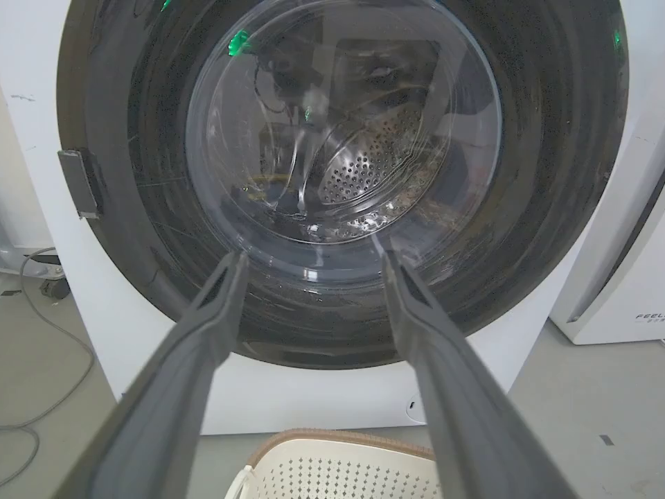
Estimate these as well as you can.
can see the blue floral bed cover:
no
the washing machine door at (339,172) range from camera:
383 mm
